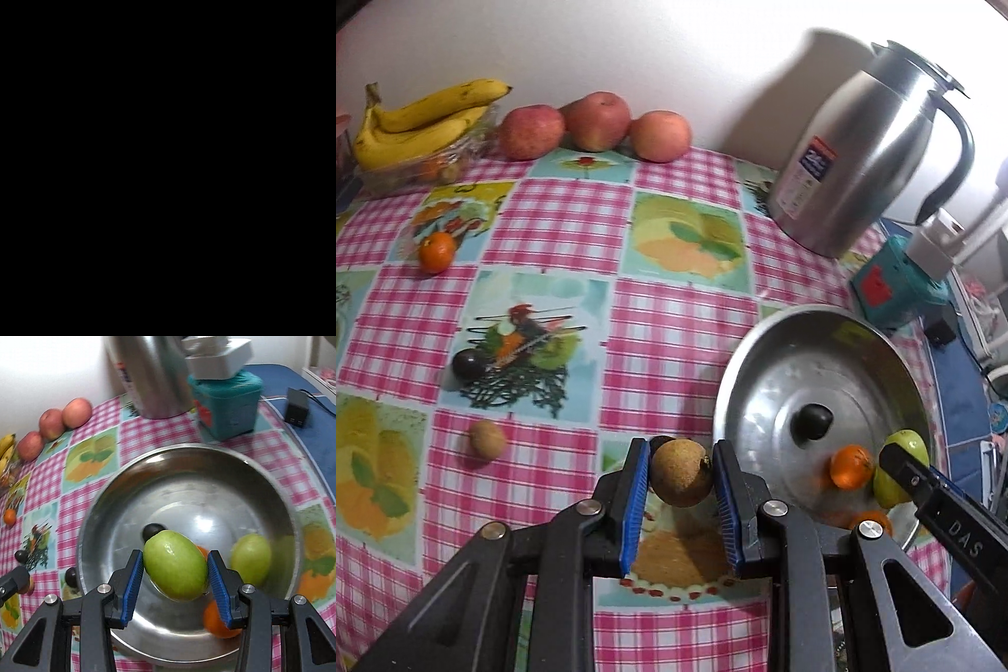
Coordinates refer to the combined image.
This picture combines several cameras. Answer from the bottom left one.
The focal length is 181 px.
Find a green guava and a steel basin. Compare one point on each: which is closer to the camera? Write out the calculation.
Green guava: at (175, 564), depth ≈ 10.5 cm
Steel basin: at (277, 494), depth ≈ 15.7 cm
Depths: 10.5 < 15.7
Closer: green guava
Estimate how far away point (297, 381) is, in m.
0.27
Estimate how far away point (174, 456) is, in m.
0.21
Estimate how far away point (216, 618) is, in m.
0.13
